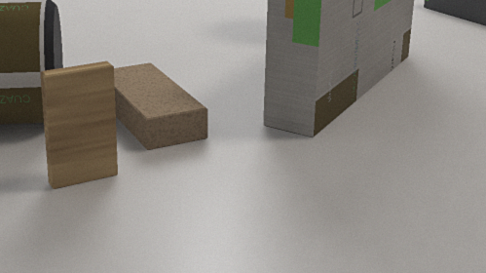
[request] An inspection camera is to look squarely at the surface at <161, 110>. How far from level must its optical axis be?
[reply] About 89°.
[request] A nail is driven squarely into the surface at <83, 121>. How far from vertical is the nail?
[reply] About 90°.
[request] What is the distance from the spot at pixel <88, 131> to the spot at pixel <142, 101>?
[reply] About 2.6 inches.
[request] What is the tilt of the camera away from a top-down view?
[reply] About 65°.
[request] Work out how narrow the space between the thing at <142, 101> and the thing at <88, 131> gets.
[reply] About 1.1 inches.
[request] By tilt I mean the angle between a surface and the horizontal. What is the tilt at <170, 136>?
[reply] About 90°.
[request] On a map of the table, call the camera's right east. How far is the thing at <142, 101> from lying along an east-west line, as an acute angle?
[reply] About 62°.
